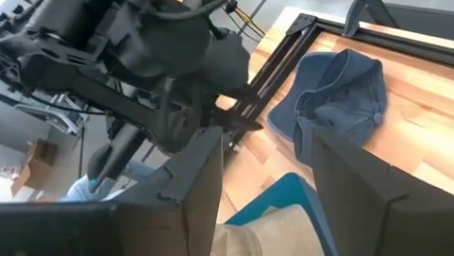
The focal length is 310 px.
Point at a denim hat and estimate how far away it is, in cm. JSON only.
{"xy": [341, 105], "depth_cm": 49.8}
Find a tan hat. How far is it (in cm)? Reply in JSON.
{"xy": [279, 235], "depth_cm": 39.2}
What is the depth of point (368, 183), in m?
0.069
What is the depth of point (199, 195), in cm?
6.8
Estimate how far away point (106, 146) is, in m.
0.998
